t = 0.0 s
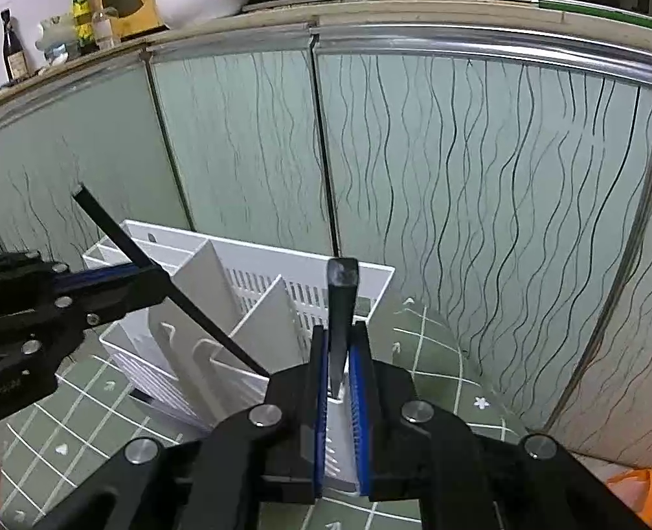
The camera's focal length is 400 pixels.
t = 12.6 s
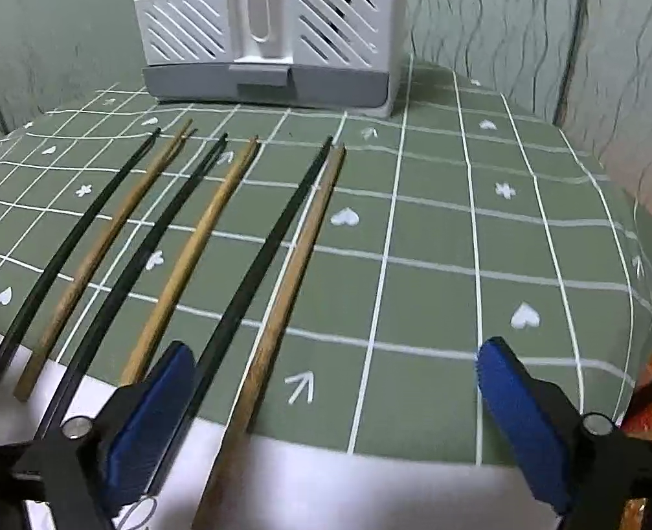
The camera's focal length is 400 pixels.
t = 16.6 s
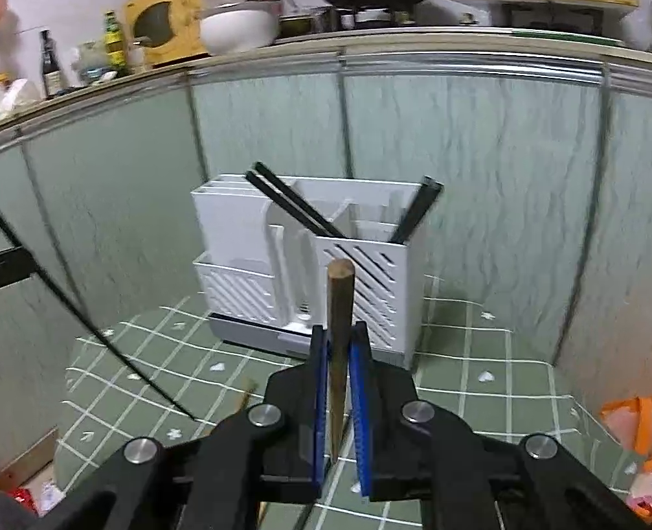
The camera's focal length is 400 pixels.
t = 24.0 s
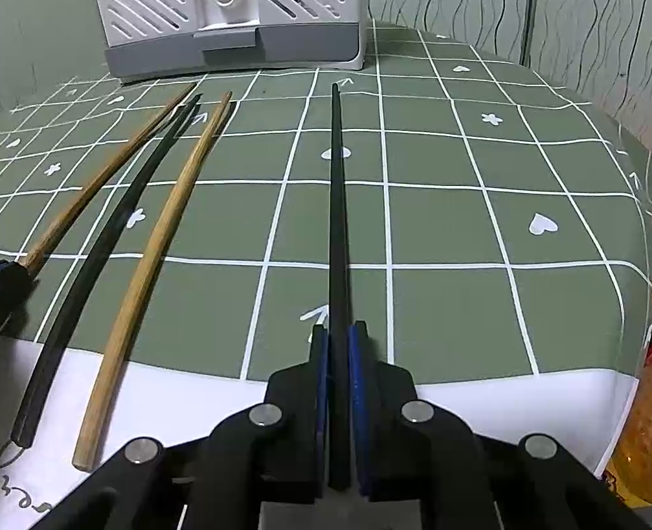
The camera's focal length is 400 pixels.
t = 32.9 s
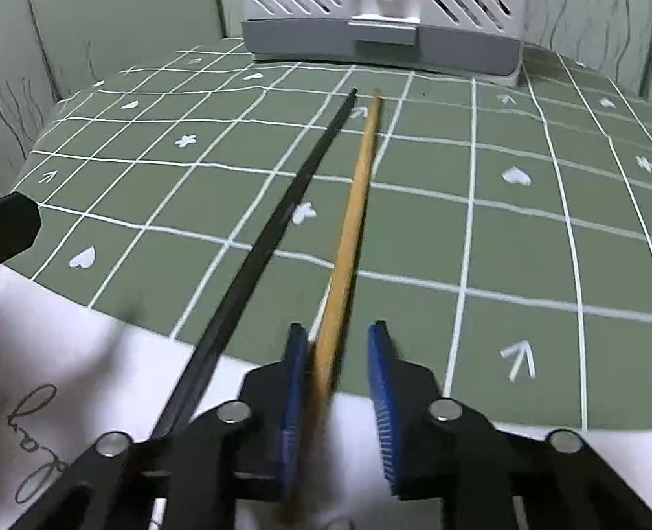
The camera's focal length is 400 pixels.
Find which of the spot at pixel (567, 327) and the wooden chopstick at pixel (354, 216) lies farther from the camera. The wooden chopstick at pixel (354, 216).
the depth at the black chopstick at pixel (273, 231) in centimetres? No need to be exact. Roughly 17 centimeters.
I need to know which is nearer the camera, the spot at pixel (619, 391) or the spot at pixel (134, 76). The spot at pixel (619, 391).
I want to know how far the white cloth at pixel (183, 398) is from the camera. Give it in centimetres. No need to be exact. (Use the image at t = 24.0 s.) Roughly 12 centimeters.
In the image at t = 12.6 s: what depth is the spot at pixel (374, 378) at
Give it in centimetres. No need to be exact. Roughly 16 centimeters.
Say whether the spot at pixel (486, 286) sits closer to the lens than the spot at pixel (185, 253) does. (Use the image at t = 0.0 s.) No.
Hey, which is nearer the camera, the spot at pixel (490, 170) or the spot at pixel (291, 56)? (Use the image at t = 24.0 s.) The spot at pixel (490, 170).
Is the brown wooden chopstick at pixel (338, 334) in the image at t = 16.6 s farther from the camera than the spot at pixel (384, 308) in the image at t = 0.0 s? No.
